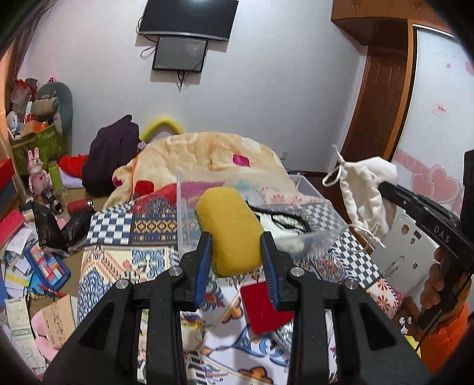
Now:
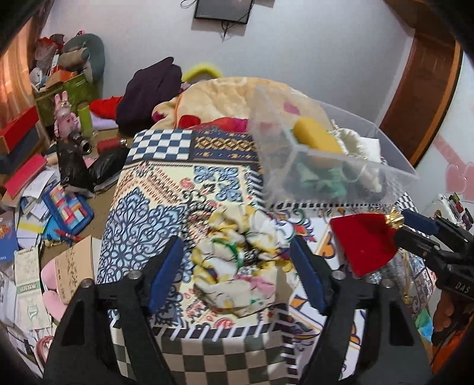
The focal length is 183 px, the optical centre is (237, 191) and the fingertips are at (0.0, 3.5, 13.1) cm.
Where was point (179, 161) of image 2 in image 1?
[122, 245]
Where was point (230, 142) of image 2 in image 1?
[161, 224]
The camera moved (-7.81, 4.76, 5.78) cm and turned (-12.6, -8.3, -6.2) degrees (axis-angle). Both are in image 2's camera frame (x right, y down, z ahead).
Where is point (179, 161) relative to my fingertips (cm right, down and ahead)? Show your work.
Same point in image 1: (122, 245)
Lens distortion: too large to triangulate
Depth by eye ≈ 21.0 cm
Right of the camera ≈ -6.9 cm
Down from the camera ≈ -3.6 cm
From the fingertips = (right, down, depth) - fingertips = (-6.9, -3.6, 21.0) - (0.0, 3.5, 13.1) = (-6.9, -7.1, 7.9) cm
Between the fingers? no
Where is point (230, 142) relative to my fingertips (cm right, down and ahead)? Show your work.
Same point in image 1: (161, 224)
Lens distortion: too large to triangulate
Depth by eye ≈ 25.1 cm
Right of the camera = (x - centre x) × depth / focal length = (230 - 237) × 25.1 / 183 = -1.0 cm
Down from the camera = (y - centre y) × depth / focal length = (142 - 191) × 25.1 / 183 = -6.7 cm
From the fingertips = (right, down, depth) - fingertips = (-1.0, -6.7, 25.1) - (0.0, 3.5, 13.1) = (-1.0, -10.2, 12.0) cm
Between the fingers? no
